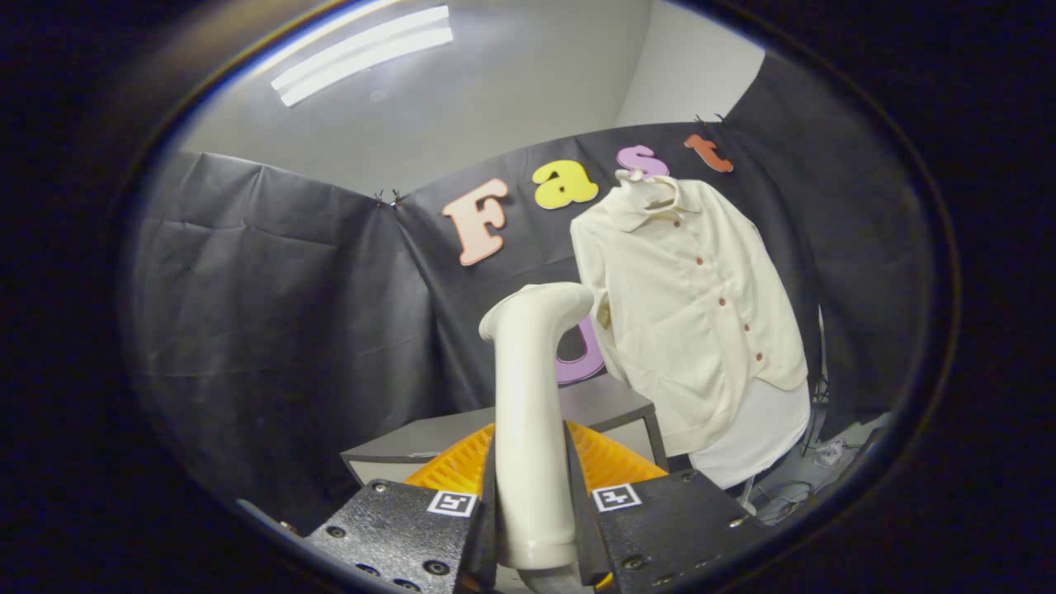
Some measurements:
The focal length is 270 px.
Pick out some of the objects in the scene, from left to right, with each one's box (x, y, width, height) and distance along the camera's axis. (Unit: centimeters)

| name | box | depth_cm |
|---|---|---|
| yellow letter a | [532, 160, 67, 50] | 92.8 |
| cream button-up shirt | [570, 171, 237, 284] | 44.2 |
| purple letter s | [617, 145, 53, 34] | 91.0 |

